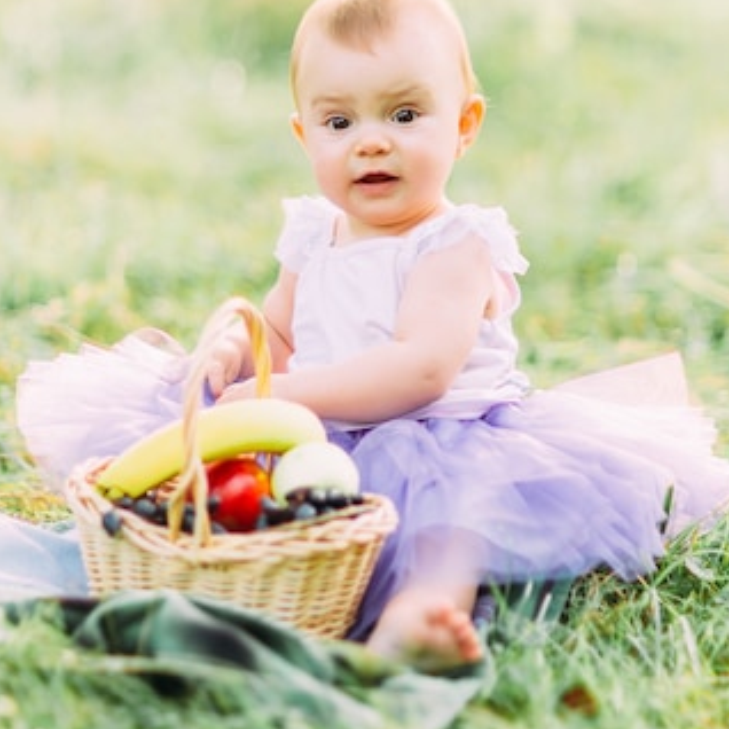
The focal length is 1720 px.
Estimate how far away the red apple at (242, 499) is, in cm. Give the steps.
Endpoints: (238, 458), (238, 532)
Actual size ≈ 10.4 cm
Apparent size = 532 - 458 = 74 px
Depth = focal length × actual size / apparent size = 1720 × 10.4 / 74 = 241.7 cm
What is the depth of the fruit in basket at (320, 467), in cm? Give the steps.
Endpoints: (270, 479), (359, 475)
Actual size ≈ 12.5 cm
Apparent size = √((359 - 270)² + (479 - 475)²) = 89 px
Depth = focal length × actual size / apparent size = 1720 × 12.5 / 89 = 241.6 cm
